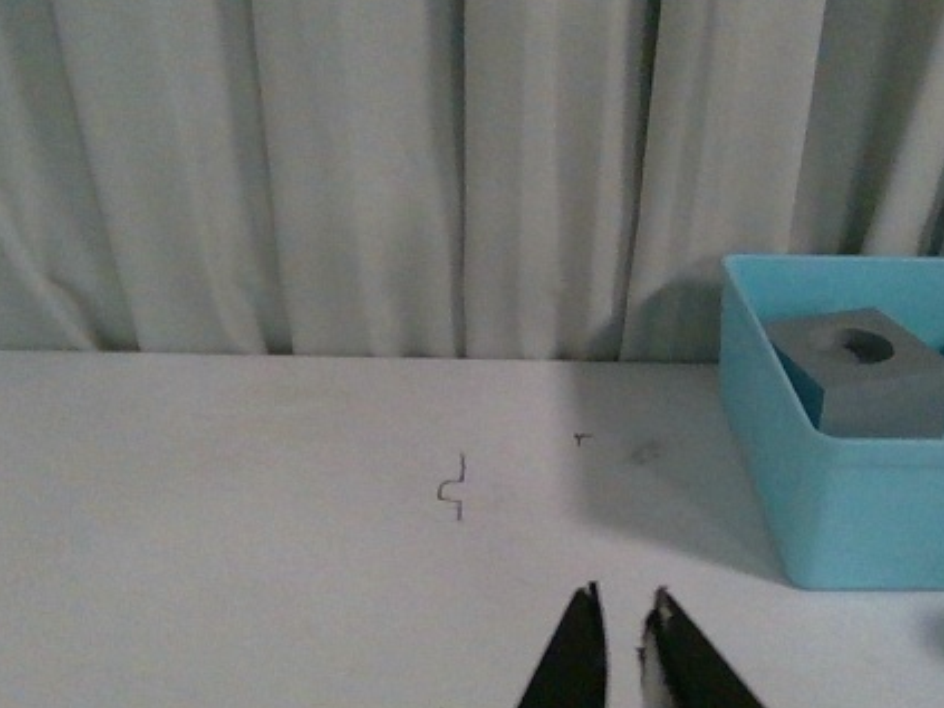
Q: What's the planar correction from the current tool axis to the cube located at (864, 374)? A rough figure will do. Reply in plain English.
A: Shift 18 cm right and 16 cm down.
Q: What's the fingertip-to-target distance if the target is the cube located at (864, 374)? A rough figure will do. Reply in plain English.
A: 44 cm away.
